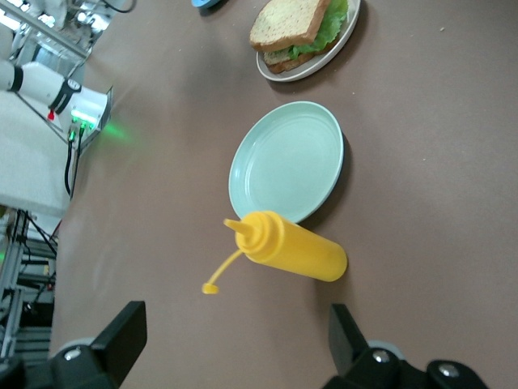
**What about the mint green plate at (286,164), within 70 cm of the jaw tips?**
Yes.

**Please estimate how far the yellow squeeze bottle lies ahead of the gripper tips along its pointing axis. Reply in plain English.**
The gripper's remaining advance to be level with the yellow squeeze bottle is 10 cm.

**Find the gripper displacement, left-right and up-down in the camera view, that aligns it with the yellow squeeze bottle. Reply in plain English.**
Before approaching the yellow squeeze bottle, the arm must first move 2 cm right and 1 cm up.

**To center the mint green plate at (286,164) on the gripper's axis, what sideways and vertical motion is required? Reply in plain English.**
Aligning the claw with the mint green plate at (286,164) in the gripper frame takes 5 cm right and 7 cm up.

